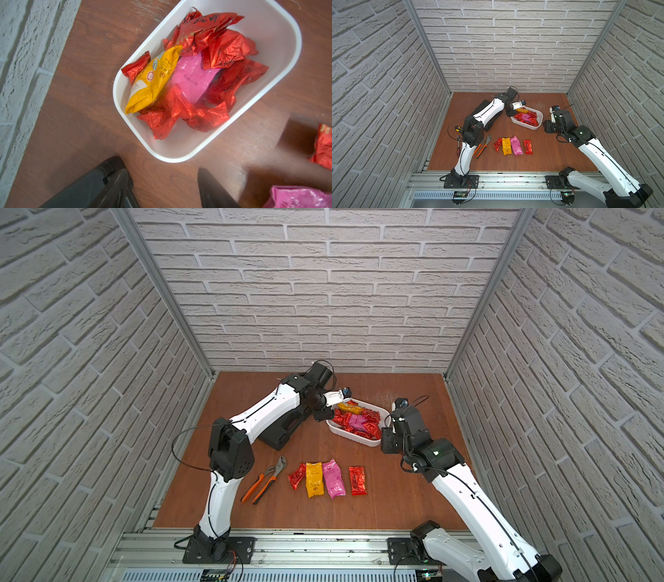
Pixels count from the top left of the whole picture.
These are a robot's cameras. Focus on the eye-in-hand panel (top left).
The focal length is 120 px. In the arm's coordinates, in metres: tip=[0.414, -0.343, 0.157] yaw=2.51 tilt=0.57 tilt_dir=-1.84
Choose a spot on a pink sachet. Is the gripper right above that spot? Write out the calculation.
Pink sachet: pixel (192, 79)
Going straight down, the gripper lands at: (178, 138)
Gap right in the image ≈ 0.027 m
Gap up in the image ≈ 0.097 m
Image right, in the arm's axes = (cos(yaw), sin(yaw)) = (cos(2.51), sin(2.51)) = (-0.807, 0.590)
Image up, in the arm's axes = (-sin(yaw), cos(yaw)) = (-0.590, -0.807)
Move = gap right * image right + gap up * image up = 0.027 * (-0.807, 0.590) + 0.097 * (-0.590, -0.807) = (-0.079, -0.062) m
Goal = tip + move = (0.414, -0.343) + (-0.079, -0.062) = (0.335, -0.405) m
Length of the move = sqrt((-0.079)^2 + (-0.062)^2) = 0.100 m
Lined up (within 0.02 m)? 0.100 >= 0.02, so no
